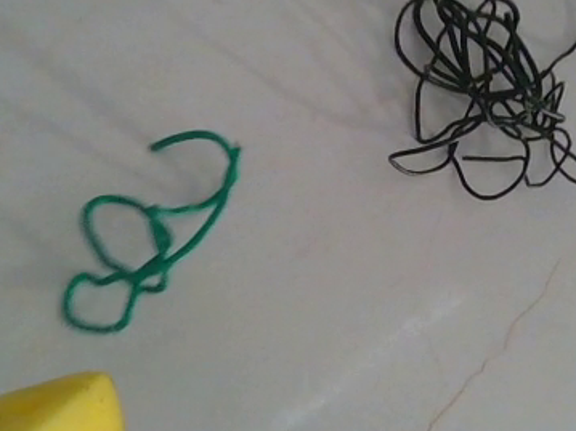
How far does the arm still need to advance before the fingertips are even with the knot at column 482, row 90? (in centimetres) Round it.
18
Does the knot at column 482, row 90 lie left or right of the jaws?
right
